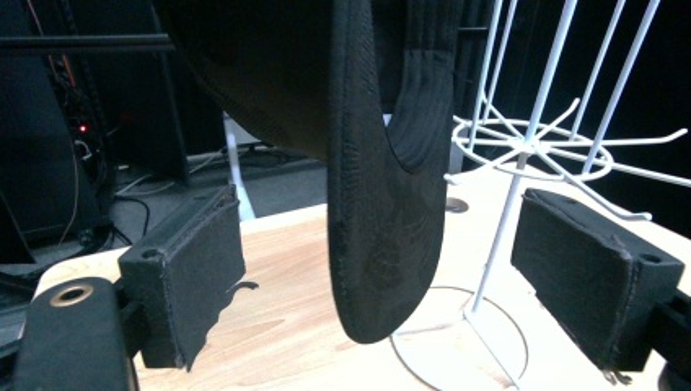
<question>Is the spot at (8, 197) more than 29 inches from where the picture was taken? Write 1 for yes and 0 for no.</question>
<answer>1</answer>
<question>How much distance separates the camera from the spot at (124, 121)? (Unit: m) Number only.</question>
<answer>1.532</answer>
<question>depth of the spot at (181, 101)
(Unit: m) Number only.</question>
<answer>1.825</answer>
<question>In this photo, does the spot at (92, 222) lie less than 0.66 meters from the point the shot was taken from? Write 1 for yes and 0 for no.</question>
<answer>0</answer>
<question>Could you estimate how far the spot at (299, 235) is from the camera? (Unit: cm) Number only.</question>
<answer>48.2</answer>
